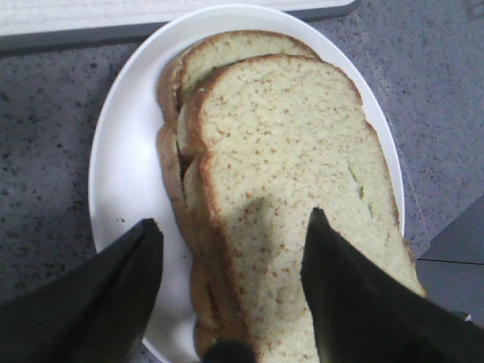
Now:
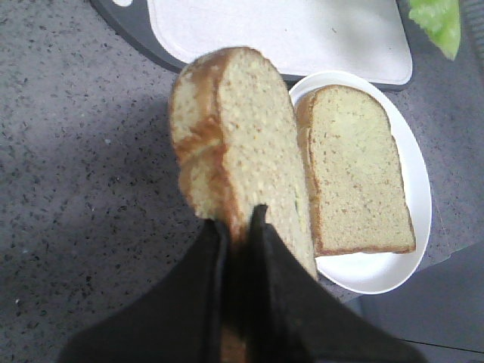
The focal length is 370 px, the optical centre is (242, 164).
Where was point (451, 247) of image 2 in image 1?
[430, 233]
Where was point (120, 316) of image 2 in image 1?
on the gripper
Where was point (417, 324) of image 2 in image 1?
hidden
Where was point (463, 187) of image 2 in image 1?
[443, 141]
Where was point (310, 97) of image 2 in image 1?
[174, 69]
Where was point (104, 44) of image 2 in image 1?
out of view
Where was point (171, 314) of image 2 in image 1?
on the gripper
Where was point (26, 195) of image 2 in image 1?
out of view
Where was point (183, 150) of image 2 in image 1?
moved
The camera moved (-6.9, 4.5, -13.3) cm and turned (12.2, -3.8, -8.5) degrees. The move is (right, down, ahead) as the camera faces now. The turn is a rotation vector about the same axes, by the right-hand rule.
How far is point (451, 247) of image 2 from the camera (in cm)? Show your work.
Match in image 1: (430, 233)
Lens distortion: small
Without the rotation = (430, 233) rotated by (-12.2, 3.8, 8.5) degrees = (458, 357)
Shift in y = 357 - 247 = 110 px
Pixels from centre = 357 - 164 = 193 px
Depth = (focal length * move down - pixels from centre * move ahead) / shift = (370 * 4.5 - 193 * (-13.3)) / 110 = (1665 - (-2566.9)) / 110 = 4231.9 / 110 = 38.5 cm
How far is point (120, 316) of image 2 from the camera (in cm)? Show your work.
Match in image 1: it moves with the camera, so can't triangulate
Depth by eye ≈ 6.3 cm
